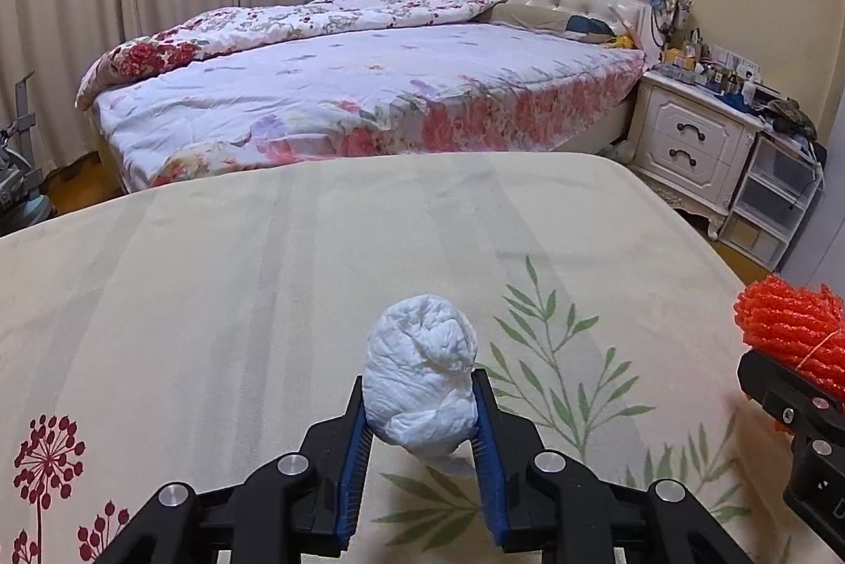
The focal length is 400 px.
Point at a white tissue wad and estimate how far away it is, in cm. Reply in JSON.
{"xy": [419, 402], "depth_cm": 9.3}
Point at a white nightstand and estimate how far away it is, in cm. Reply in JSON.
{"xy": [694, 143], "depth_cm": 124.9}
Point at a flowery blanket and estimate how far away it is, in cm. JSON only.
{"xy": [120, 349], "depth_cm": 17.3}
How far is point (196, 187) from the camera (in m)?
0.292
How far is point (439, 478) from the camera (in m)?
0.139
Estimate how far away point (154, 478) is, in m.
0.126
